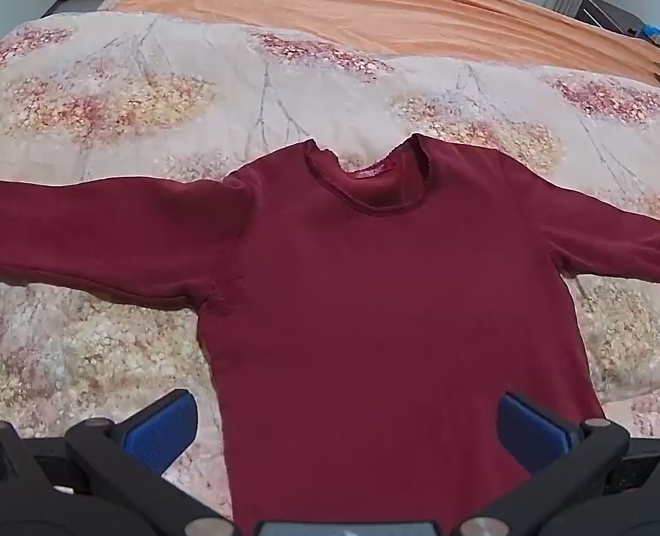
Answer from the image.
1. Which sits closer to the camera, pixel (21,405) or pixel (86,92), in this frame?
The nearer to the camera, of pixel (21,405) and pixel (86,92), is pixel (21,405).
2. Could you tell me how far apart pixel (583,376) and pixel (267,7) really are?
Going straight from pixel (583,376) to pixel (267,7) covers 1.041 metres.
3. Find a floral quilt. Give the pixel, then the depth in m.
(90,109), 0.524 metres
